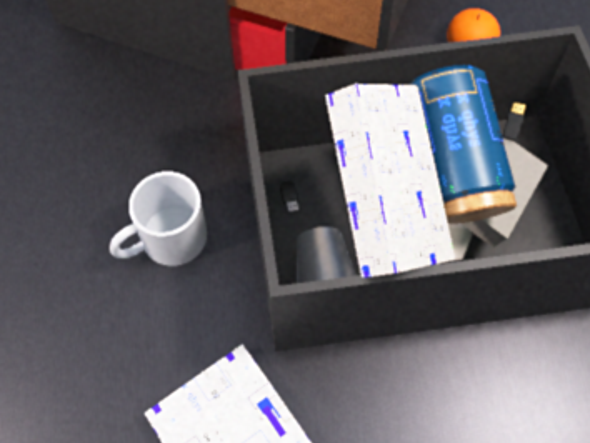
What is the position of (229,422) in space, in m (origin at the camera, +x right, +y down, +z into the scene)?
(-0.069, 0.202, 0.840)

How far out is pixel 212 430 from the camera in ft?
2.746

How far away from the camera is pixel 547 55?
900mm

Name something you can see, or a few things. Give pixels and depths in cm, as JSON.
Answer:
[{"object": "mug", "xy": [165, 214], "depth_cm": 96.0}, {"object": "jar", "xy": [465, 144], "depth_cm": 78.4}]

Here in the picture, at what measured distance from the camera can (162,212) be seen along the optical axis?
3.151 feet

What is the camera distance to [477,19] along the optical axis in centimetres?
101.1

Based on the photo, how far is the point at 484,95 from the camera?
0.804 metres

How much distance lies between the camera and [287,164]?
990 millimetres

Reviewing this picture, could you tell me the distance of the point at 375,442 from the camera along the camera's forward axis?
85.4cm

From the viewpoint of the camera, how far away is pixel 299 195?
0.971 m
